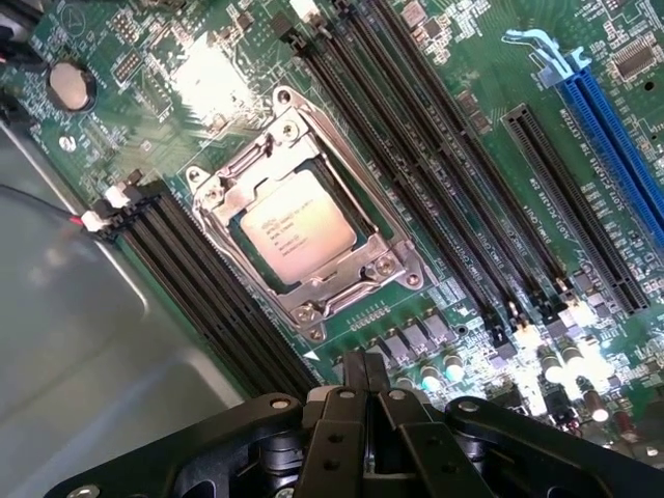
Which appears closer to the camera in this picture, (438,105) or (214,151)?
(438,105)

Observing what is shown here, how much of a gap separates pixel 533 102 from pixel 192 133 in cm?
14.3

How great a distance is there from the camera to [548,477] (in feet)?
0.27

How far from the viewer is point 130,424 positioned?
176 mm

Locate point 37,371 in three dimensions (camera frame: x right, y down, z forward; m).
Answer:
(-0.113, 0.046, 0.156)

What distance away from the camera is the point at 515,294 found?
17.0 centimetres

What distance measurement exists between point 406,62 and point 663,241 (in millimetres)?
113

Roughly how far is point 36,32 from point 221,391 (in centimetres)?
19.9

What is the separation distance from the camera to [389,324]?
192mm

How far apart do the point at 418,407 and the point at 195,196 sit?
139mm

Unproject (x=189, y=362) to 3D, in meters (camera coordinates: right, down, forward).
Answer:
(-0.077, 0.059, 0.220)

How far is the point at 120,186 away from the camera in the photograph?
198 millimetres

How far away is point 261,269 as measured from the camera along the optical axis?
196 millimetres

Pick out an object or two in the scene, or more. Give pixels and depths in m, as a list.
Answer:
- motherboard socket [307,226]: 0.178 m

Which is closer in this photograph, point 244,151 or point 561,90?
point 561,90

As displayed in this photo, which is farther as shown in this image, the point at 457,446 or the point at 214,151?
the point at 214,151

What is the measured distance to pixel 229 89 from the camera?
0.573 feet

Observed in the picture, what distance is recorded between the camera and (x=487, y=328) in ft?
0.56
